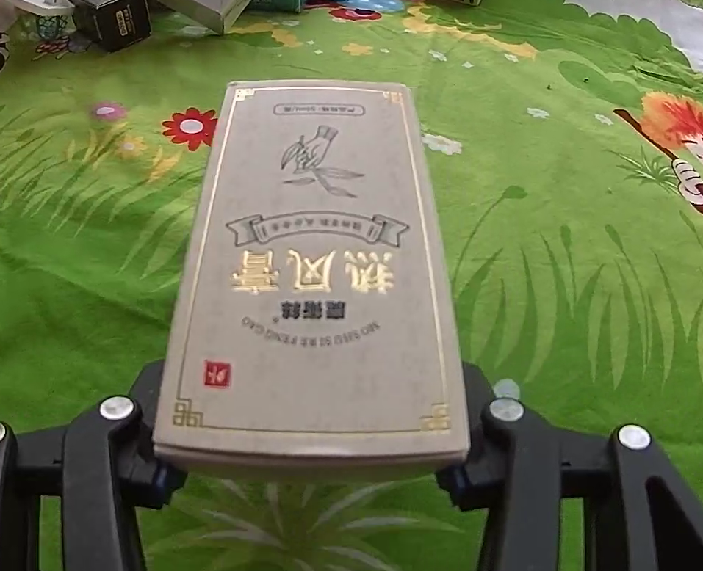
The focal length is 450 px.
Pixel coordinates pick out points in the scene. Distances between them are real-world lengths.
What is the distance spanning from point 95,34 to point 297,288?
30.6cm

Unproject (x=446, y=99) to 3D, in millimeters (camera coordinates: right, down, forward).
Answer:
(56, -104, 239)

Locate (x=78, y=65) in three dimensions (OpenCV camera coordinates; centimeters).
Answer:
(-19.5, -15.0, 25.1)

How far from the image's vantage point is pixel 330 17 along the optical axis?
294 millimetres

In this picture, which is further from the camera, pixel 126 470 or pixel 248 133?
pixel 248 133

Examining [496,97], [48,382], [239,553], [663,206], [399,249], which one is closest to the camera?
[399,249]

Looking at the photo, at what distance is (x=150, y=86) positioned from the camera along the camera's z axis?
9.21 inches

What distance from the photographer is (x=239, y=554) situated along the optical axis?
11.4 centimetres

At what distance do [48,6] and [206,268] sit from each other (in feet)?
1.026

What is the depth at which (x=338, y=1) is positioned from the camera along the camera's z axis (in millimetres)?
316

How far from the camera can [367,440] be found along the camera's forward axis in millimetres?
71

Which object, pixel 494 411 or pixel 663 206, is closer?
pixel 494 411

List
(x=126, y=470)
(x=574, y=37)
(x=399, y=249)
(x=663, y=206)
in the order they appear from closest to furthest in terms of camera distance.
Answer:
(x=126, y=470), (x=399, y=249), (x=663, y=206), (x=574, y=37)

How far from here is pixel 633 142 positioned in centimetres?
23.1

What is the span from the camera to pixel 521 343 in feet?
0.515

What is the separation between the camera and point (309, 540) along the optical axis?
0.119m

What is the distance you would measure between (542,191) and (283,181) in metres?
0.153

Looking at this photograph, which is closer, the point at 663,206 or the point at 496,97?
the point at 663,206

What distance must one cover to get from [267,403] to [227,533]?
0.074 metres

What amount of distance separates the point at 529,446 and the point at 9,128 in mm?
304

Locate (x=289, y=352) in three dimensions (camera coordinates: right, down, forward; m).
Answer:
(-0.010, 0.012, 0.077)

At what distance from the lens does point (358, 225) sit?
0.292 ft

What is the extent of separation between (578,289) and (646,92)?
221 mm
